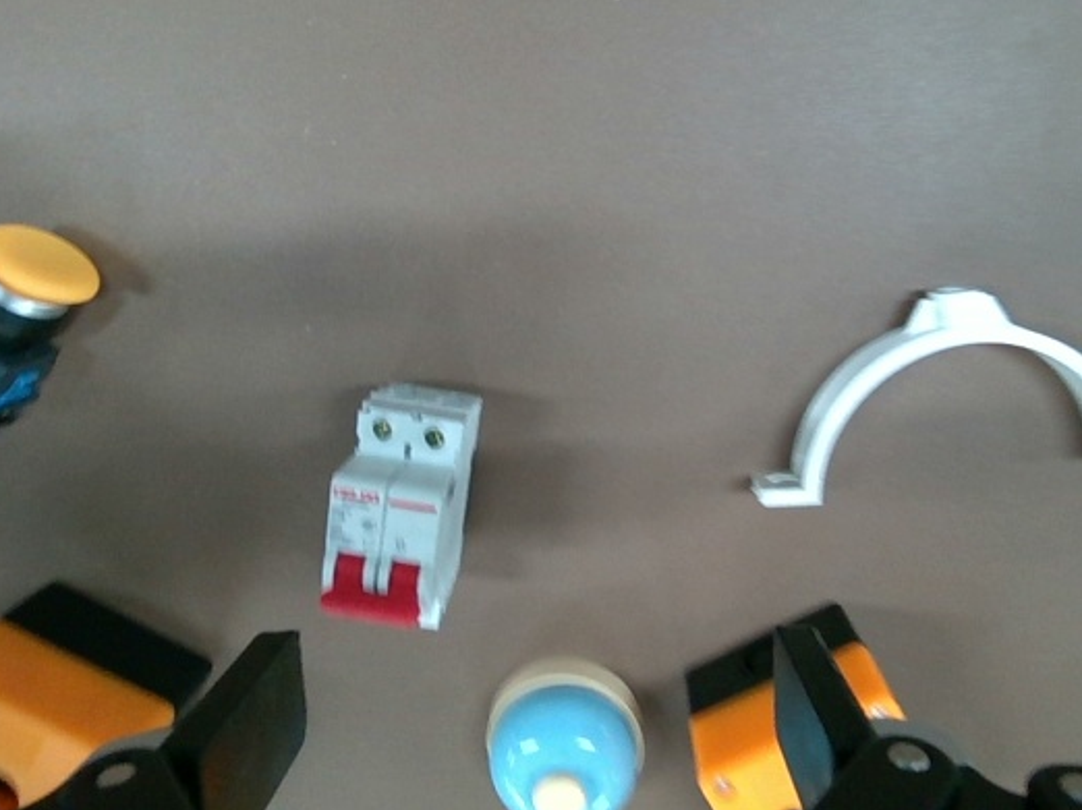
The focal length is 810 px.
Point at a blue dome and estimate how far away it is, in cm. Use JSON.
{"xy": [564, 744], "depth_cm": 29.4}
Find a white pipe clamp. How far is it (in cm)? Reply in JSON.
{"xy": [956, 320], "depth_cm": 27.9}
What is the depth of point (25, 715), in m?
0.273
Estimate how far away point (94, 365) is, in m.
0.307
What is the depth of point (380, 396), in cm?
28.0
